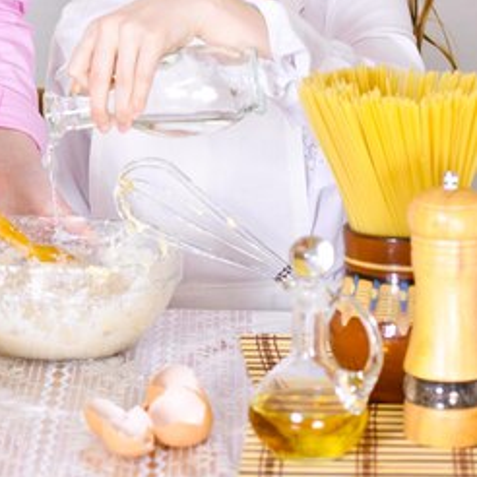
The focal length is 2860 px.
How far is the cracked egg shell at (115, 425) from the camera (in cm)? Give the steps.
Edges: (86, 425), (152, 425)
Real size ≈ 5.1 cm
Apparent size = 152 − 86 = 66 px
Distance from the camera = focal length × real size ÷ apparent size = 2860 × 5.1 ÷ 66 = 221.0 cm
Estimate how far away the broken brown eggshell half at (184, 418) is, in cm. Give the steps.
Edges: (149, 418), (212, 418)
Real size ≈ 5.0 cm
Apparent size = 212 − 149 = 63 px
Distance from the camera = focal length × real size ÷ apparent size = 2860 × 5.0 ÷ 63 = 227.0 cm
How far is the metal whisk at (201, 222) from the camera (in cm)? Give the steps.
Edges: (118, 177), (290, 272)
Real size ≈ 20.4 cm
Apparent size = √((290 − 118)² + (272 − 177)²) = 196 px
Distance from the camera = focal length × real size ÷ apparent size = 2860 × 20.4 ÷ 196 = 297.7 cm
